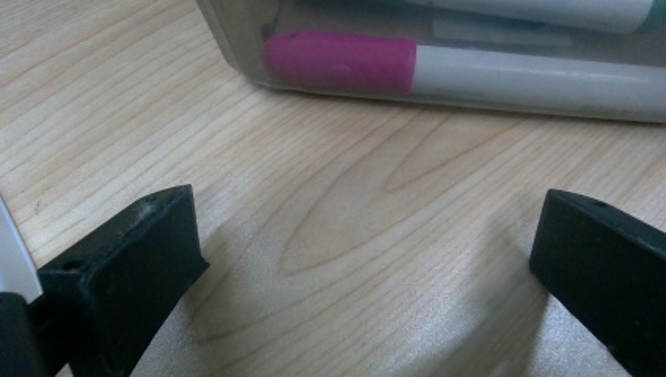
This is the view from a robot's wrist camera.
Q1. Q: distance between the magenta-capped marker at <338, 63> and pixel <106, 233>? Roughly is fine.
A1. ~0.08 meters

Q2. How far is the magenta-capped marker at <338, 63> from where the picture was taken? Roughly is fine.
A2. ~0.11 meters

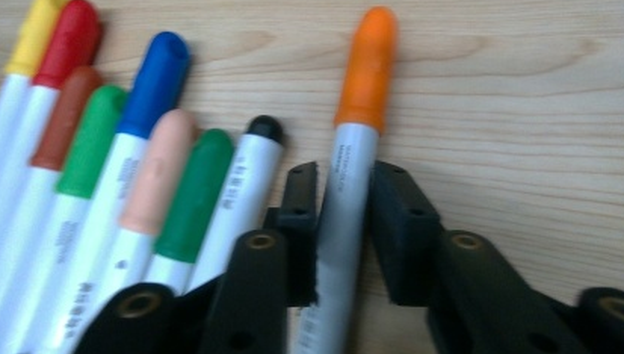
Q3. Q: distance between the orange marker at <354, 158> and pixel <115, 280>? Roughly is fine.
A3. ~0.09 meters

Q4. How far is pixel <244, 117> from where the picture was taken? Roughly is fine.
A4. ~0.13 meters

